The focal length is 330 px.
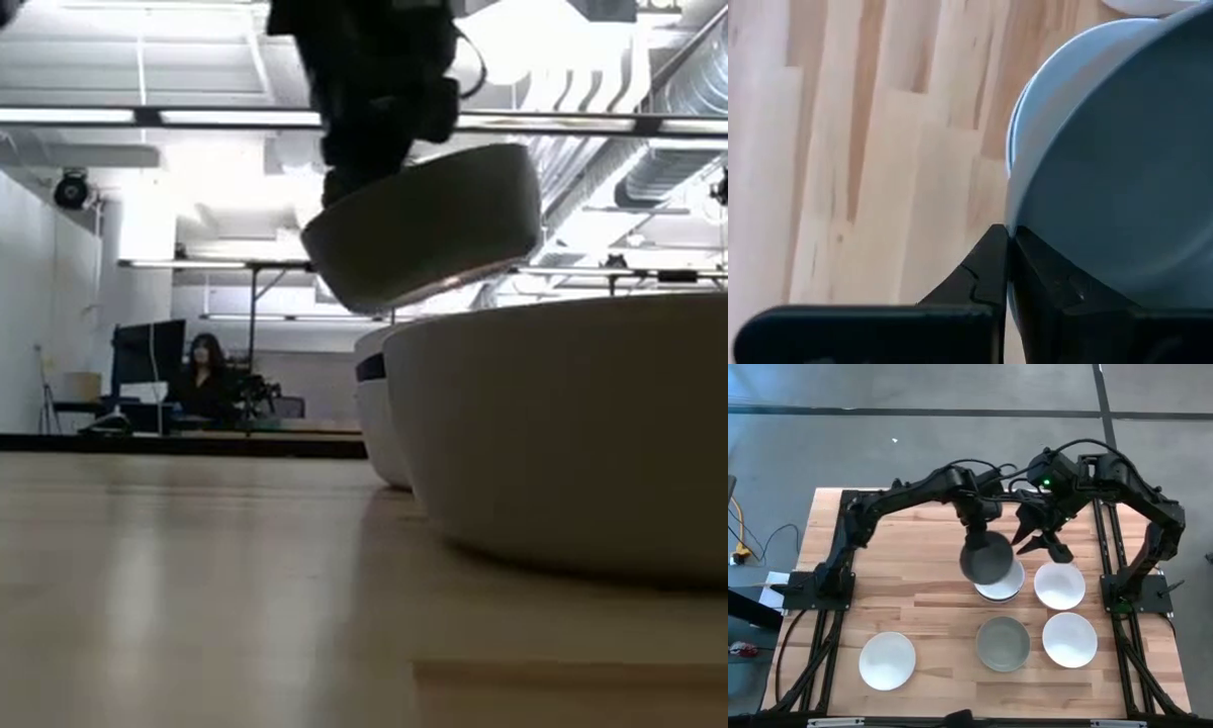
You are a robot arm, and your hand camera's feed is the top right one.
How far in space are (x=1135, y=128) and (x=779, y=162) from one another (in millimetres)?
264

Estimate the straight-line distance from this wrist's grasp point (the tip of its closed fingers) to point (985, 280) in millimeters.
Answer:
43

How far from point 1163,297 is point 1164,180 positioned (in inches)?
2.06

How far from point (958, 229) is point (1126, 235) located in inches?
6.57

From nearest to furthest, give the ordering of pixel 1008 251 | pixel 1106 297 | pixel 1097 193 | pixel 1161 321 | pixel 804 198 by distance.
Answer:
pixel 1161 321 → pixel 1106 297 → pixel 1008 251 → pixel 1097 193 → pixel 804 198

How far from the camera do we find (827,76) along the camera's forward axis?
0.885 ft

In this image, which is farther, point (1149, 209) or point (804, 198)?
point (804, 198)

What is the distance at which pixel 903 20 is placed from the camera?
0.893 feet

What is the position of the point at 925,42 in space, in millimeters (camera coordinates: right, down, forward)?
(-37, -116, 274)

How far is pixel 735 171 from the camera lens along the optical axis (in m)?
0.267

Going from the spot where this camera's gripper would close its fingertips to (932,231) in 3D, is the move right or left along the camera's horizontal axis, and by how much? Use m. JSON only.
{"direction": "left", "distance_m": 0.047}

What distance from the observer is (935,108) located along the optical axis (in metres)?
0.277

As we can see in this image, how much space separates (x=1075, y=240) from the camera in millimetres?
129

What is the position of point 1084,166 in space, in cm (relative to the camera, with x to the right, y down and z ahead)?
(4.2, -0.6, 11.9)

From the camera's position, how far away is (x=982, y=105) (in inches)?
11.00

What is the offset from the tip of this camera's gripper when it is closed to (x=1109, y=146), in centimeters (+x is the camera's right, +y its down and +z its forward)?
(3.7, -3.3, 0.9)

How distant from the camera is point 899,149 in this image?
27.6cm

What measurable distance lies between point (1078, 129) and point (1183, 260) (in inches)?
3.32

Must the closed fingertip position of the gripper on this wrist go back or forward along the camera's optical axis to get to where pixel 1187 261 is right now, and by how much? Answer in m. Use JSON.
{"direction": "forward", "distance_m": 0.033}

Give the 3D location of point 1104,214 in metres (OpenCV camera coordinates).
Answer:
(0.054, 0.013, 0.129)

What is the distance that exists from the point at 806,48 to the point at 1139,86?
0.846 ft

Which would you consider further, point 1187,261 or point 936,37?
point 936,37

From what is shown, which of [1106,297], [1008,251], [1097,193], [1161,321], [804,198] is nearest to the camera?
[1161,321]

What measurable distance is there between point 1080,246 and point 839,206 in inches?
8.26

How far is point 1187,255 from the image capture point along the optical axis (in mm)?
141

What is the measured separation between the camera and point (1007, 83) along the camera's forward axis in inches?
11.03

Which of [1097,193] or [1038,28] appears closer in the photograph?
[1097,193]
